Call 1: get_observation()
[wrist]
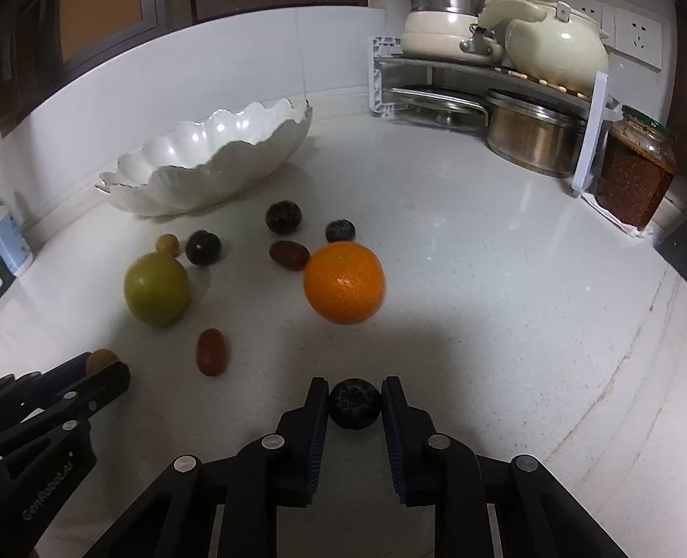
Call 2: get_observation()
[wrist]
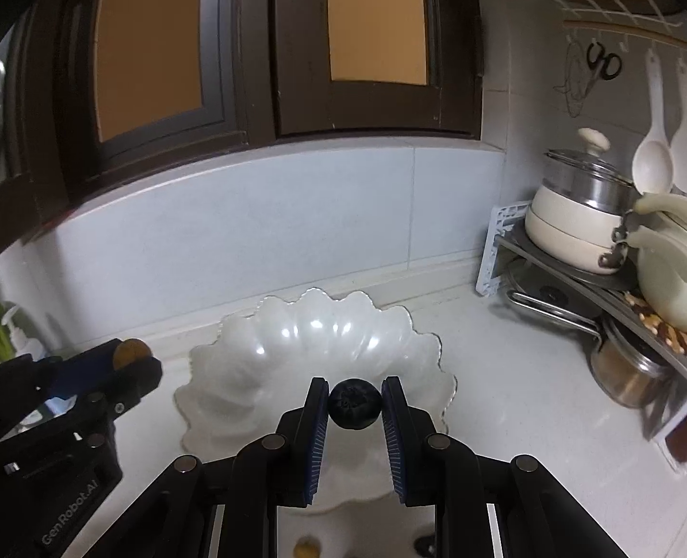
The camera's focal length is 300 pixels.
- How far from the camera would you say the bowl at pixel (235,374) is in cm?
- 33.2 cm
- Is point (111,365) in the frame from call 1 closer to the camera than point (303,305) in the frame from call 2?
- yes
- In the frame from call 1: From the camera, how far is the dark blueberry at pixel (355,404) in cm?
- 10.9 cm
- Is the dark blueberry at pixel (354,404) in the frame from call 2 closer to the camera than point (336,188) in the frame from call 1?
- yes
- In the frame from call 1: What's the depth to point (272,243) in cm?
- 22.7 cm
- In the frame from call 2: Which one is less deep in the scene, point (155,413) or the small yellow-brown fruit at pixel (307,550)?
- the small yellow-brown fruit at pixel (307,550)
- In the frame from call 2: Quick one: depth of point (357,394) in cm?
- 11.2 cm
